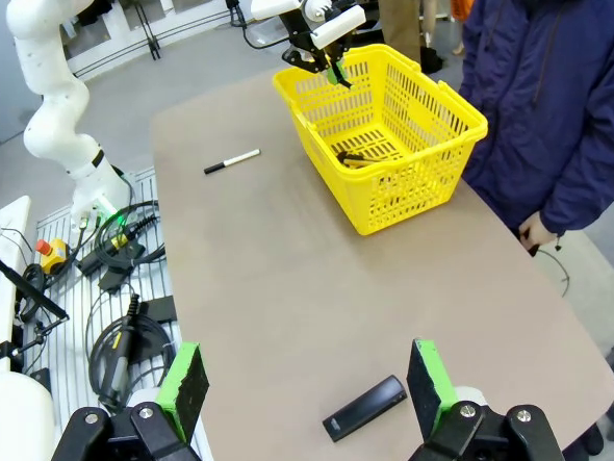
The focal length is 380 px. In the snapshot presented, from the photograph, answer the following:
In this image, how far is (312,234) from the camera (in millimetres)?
679

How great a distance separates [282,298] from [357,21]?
433mm

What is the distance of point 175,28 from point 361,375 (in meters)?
4.36

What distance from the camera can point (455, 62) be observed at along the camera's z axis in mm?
2727

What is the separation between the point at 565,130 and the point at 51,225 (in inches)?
55.97

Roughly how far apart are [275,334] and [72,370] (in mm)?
550

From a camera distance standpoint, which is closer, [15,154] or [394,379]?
[394,379]

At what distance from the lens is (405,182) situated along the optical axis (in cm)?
55.2

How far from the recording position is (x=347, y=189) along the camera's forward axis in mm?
560

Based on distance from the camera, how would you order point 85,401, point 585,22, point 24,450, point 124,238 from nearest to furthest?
point 24,450 → point 585,22 → point 85,401 → point 124,238

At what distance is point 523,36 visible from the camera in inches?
23.05

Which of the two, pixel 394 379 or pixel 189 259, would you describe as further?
pixel 189 259

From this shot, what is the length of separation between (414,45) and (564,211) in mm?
1728

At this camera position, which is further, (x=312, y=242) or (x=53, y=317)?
(x=53, y=317)

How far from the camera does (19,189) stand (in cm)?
263.9

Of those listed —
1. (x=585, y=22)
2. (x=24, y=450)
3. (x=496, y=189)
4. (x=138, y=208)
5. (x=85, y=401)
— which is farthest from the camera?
(x=138, y=208)

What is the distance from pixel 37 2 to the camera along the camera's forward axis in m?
0.50

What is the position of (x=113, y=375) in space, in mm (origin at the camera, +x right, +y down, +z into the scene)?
(-387, 291, 650)

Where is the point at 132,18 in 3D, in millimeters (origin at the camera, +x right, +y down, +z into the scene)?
(-1926, -2368, 3407)

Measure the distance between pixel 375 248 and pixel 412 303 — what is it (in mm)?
122

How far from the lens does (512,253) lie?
589 millimetres

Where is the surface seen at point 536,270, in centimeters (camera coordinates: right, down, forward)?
(39.3, 6.7, 56.1)

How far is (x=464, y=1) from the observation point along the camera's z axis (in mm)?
2366
